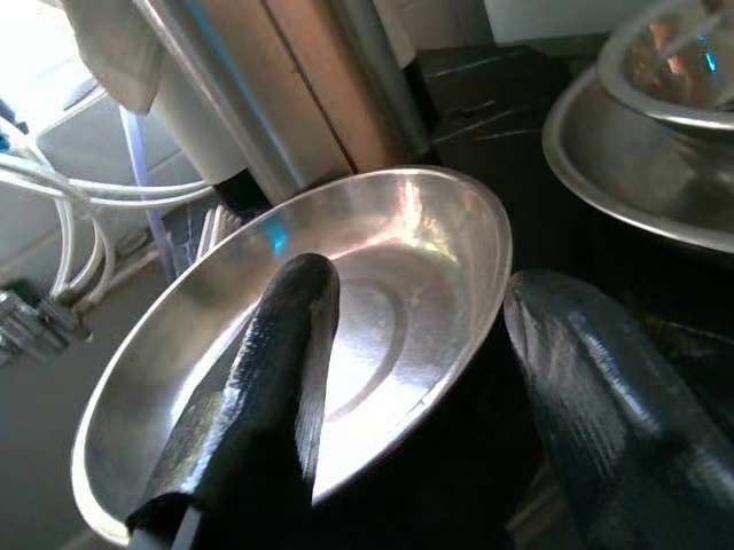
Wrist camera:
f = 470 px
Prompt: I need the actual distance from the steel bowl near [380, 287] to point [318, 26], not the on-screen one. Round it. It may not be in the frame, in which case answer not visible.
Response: ~14 centimetres.

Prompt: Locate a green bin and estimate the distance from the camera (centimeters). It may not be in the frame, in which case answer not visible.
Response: not visible

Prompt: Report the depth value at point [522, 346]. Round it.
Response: ~8 centimetres.

